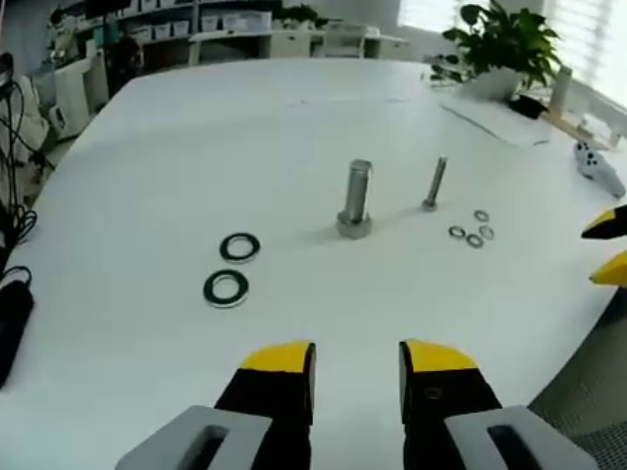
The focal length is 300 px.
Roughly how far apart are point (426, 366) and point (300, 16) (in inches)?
136.09

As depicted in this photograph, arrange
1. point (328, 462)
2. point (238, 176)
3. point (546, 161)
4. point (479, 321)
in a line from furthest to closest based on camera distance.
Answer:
point (546, 161), point (238, 176), point (479, 321), point (328, 462)

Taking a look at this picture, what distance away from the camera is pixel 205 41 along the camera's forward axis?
3421 mm

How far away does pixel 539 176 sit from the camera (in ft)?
1.257

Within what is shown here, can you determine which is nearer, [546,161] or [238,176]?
[238,176]

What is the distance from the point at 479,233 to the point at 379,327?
0.161m

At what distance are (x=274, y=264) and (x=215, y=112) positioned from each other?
1.296 ft

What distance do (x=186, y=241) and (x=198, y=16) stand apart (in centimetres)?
492.8

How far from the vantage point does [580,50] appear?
1.234m

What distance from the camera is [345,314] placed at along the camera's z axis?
0.679 ft

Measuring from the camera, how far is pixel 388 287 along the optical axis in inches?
8.84

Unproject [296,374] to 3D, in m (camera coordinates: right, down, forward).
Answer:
(-0.006, 0.044, 0.087)

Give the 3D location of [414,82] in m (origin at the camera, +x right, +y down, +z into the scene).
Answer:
(0.301, -0.469, 0.787)

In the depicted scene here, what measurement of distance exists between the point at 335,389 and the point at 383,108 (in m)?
0.544

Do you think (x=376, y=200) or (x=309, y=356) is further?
(x=376, y=200)

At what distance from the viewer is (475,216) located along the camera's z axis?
29.4cm

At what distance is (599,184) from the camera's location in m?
0.394

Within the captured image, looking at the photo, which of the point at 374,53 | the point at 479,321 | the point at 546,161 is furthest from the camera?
the point at 374,53

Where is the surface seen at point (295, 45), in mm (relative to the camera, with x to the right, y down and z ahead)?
(-229, -1814, 2434)

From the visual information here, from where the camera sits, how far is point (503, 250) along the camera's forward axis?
0.254 m

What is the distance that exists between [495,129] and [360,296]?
548 millimetres

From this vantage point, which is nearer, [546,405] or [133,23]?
[546,405]

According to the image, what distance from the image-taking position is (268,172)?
34.5cm
